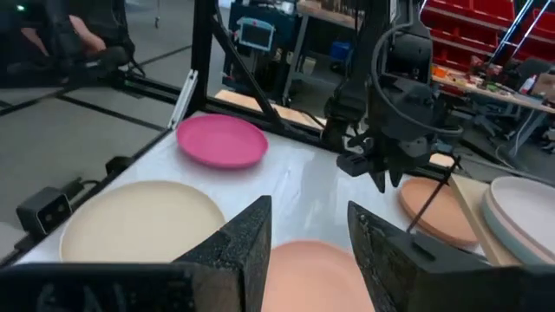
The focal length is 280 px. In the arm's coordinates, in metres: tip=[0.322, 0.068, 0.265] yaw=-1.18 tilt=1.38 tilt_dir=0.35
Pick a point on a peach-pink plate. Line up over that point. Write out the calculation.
Peach-pink plate: pixel (313, 277)
Going straight down, the gripper lands: below the picture
Error right in the picture ≈ 0.087 m
Error up in the picture ≈ 0.160 m
Picture right, in the arm's axes = (cos(yaw), sin(yaw)) = (cos(-1.18), sin(-1.18)) = (0.381, -0.925)
Picture up, in the arm's axes = (-sin(yaw), cos(yaw)) = (0.925, 0.381)
Move = error right × picture right + error up × picture up = 0.087 × (0.381, -0.925) + 0.160 × (0.925, 0.381) = (0.181, -0.020) m
New position = tip + move = (0.322, 0.068) + (0.181, -0.020) = (0.503, 0.048) m
Distance to move = √(0.181² + (-0.020)²) = 0.182 m
Lined up already (within 0.02 m)? 0.182 ≥ 0.02, so no
